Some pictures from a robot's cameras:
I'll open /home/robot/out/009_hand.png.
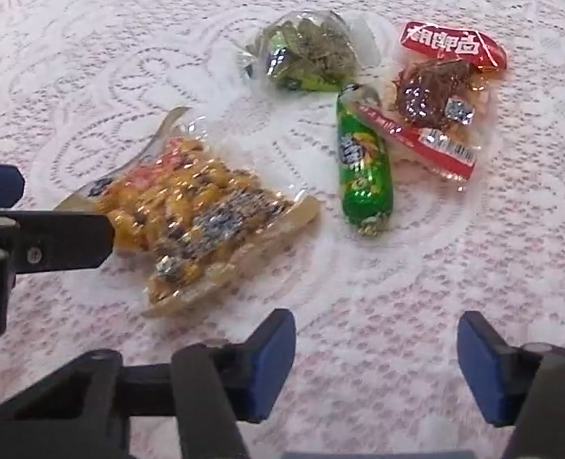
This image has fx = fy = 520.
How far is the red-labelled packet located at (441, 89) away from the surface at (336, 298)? Between the red-labelled packet located at (441, 89) and the surface at (336, 298), the distance is 123mm.
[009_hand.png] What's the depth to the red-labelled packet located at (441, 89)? From the look of it, the red-labelled packet located at (441, 89) is 250mm from the camera.
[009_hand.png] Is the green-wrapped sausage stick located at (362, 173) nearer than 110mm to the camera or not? no
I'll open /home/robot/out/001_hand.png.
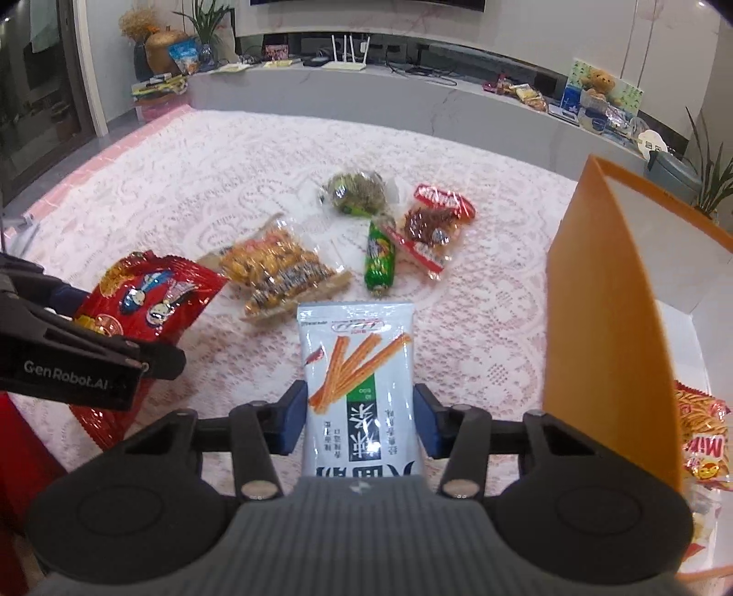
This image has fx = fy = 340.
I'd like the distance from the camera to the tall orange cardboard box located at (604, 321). From the look of it, the tall orange cardboard box located at (604, 321) is 146mm from the camera.
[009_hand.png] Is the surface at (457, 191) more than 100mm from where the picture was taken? yes
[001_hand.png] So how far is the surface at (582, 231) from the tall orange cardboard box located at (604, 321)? A straight line from the surface at (582, 231) to the tall orange cardboard box located at (604, 321) would be 95mm long.
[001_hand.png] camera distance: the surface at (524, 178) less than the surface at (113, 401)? no
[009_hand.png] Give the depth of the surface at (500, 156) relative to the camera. The range from the camera to the surface at (500, 156) is 241mm.
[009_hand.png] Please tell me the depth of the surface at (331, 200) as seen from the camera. In camera coordinates, the surface at (331, 200) has a depth of 236mm.
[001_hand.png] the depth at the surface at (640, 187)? In camera coordinates, the surface at (640, 187) has a depth of 206mm.
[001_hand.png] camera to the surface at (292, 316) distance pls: The range from the camera to the surface at (292, 316) is 238mm.
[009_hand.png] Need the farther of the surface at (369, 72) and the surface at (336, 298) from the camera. Out of the surface at (369, 72) and the surface at (336, 298), the one further from the camera is the surface at (369, 72).
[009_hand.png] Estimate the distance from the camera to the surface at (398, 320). From where the picture was taken, the surface at (398, 320) is about 196mm away.
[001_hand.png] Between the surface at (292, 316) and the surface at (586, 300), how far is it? A straight line from the surface at (586, 300) to the surface at (292, 316) would be 195mm long.
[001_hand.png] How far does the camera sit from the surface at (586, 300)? Looking through the camera, the surface at (586, 300) is about 176mm away.
